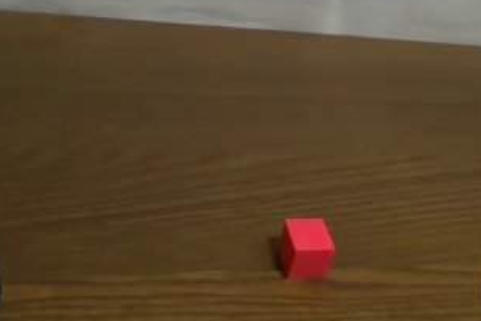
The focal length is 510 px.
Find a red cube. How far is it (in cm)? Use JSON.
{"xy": [307, 244], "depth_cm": 31.3}
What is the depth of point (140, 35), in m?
0.60
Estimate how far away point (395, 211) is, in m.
0.39
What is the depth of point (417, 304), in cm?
31.4
